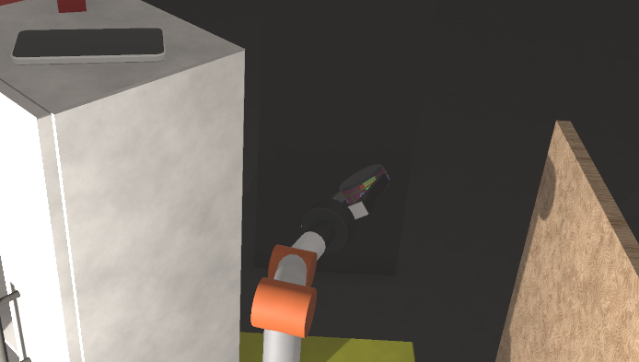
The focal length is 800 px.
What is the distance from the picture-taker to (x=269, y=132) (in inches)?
93.42

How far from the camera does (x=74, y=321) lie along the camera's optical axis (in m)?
0.805

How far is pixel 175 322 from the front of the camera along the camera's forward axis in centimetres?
92.2

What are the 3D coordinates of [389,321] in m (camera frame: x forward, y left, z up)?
(2.476, -0.216, -0.433)

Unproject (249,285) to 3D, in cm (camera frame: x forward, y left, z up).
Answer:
(257.5, 22.7, -33.5)

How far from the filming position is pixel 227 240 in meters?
0.930

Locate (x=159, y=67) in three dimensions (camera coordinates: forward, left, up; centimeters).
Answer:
(77.2, 15.5, 11.0)

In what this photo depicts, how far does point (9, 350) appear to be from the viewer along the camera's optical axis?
109.3 cm

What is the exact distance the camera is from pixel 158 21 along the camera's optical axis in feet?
2.855

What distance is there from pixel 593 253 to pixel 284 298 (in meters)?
0.388

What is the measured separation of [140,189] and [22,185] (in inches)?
4.38

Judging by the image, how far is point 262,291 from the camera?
85.4cm

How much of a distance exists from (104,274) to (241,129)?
0.691 ft

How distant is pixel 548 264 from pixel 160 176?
0.599 m

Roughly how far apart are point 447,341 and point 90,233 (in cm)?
181.5

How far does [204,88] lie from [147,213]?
0.140 metres

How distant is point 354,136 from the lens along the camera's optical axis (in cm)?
238.1

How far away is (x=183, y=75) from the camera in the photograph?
77.0cm
